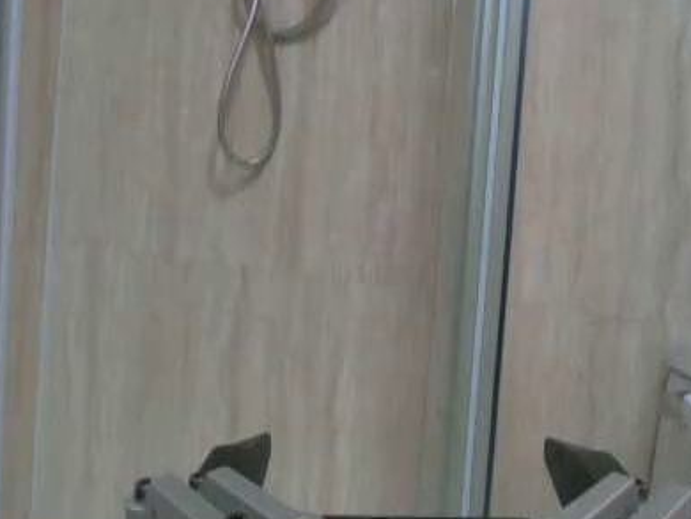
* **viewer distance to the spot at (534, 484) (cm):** 108.4
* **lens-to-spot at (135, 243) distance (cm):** 114.7
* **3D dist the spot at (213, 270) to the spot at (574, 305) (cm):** 70.8
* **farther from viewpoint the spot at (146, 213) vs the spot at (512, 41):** spot at (146, 213)
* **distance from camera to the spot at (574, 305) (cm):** 109.1
